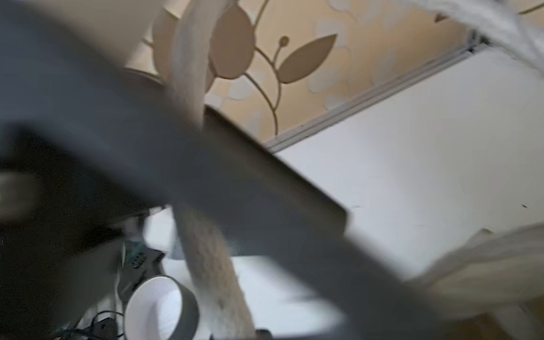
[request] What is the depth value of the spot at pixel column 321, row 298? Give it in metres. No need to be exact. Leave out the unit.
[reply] 0.05
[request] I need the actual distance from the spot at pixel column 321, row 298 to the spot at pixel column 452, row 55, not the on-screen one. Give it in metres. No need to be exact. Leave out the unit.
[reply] 0.67
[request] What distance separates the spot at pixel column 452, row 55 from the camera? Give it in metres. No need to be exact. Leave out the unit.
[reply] 0.60
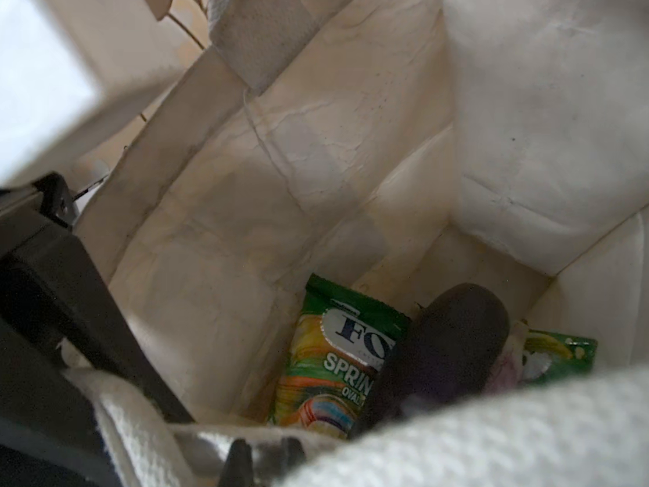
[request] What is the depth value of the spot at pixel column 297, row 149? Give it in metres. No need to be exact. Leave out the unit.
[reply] 0.21
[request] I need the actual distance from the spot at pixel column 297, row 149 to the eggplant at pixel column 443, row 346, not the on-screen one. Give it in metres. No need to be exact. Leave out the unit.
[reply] 0.13
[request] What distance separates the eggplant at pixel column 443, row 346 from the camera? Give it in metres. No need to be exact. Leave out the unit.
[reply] 0.23
